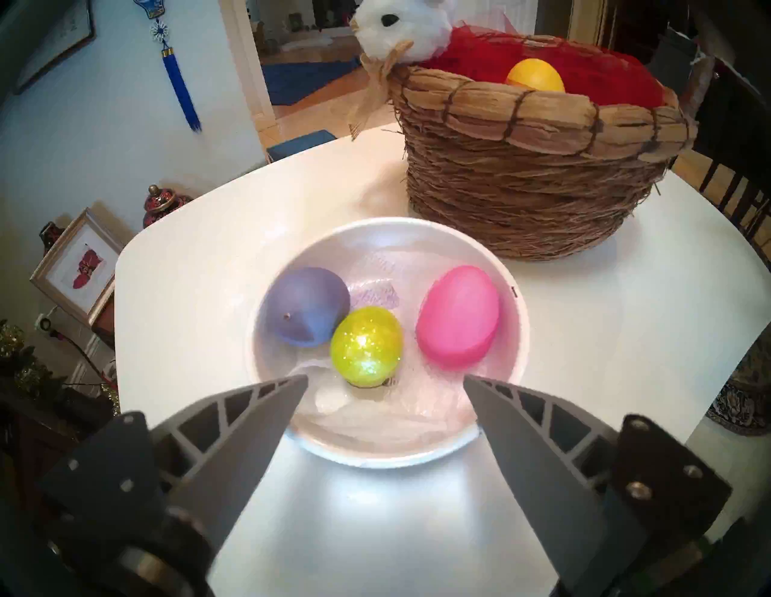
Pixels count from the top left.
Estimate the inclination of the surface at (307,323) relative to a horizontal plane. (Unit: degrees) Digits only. 44
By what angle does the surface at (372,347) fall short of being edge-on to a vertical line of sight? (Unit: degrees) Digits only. 66
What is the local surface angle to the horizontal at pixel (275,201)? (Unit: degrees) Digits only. 0
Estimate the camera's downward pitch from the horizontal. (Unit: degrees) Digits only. 53
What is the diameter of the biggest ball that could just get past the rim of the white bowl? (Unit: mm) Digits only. 126
